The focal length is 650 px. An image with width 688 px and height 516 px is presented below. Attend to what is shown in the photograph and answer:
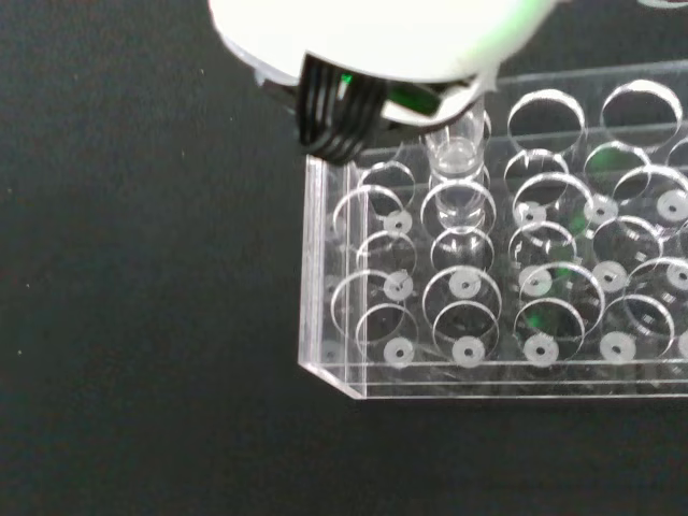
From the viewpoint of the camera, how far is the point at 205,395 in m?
0.245

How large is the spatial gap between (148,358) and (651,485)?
180 mm

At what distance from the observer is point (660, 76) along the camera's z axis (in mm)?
181

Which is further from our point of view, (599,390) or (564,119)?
(564,119)

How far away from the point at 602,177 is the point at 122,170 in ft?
0.635

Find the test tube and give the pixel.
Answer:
[455,173]

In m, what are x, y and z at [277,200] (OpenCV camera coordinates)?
(-0.028, -0.024, 0.264)

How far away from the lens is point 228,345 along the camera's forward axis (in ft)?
0.817

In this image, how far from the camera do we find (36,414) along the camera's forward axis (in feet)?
0.838

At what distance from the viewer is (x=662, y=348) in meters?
0.217

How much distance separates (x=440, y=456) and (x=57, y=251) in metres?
0.176

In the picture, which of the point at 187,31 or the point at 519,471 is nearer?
the point at 519,471

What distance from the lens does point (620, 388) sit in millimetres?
217

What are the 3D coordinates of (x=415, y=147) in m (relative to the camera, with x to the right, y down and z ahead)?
(0.026, -0.042, 0.246)

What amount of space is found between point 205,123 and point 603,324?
177 mm

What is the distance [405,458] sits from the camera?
0.224 metres

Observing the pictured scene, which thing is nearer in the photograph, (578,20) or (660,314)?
(660,314)

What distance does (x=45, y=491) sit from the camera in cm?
24.5
